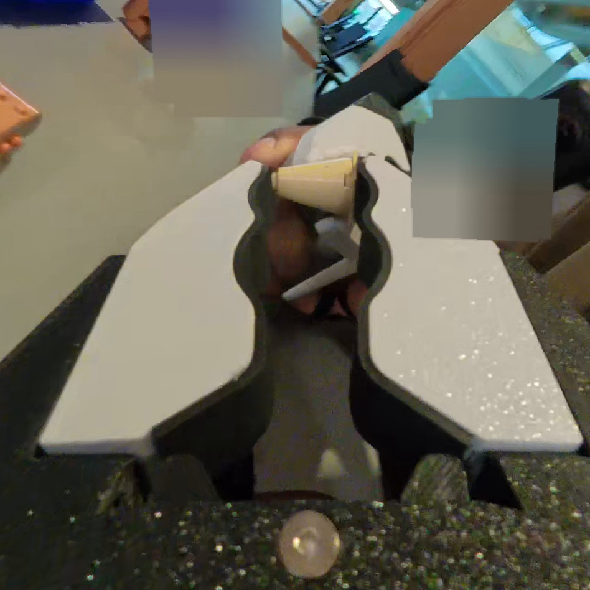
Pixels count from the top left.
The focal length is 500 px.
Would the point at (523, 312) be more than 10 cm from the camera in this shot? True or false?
False
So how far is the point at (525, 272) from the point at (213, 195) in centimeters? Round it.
About 7 cm
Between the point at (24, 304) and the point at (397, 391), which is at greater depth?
The point at (24, 304)
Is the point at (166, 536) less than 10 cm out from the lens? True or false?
True
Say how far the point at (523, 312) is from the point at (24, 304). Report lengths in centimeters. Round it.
About 18 cm
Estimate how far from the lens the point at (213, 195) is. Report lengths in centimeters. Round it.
About 11 cm
